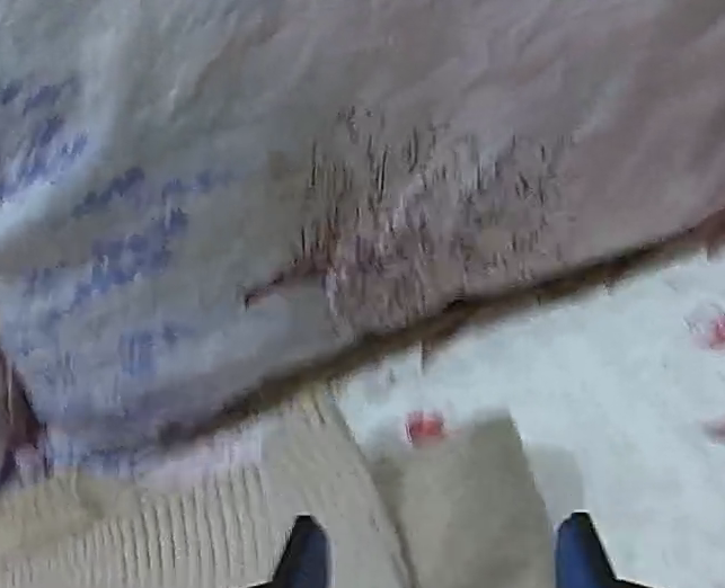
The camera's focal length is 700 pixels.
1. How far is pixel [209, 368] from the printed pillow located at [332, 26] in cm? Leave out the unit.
14.7
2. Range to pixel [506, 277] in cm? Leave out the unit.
26.8
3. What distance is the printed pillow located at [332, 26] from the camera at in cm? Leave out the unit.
22.4
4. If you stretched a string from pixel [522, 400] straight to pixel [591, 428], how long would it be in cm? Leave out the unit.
3.1
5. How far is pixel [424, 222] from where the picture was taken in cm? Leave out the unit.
25.6
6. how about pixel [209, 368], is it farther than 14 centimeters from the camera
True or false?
True
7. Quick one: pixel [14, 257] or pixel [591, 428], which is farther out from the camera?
pixel [14, 257]
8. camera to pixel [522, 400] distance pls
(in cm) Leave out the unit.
24.3
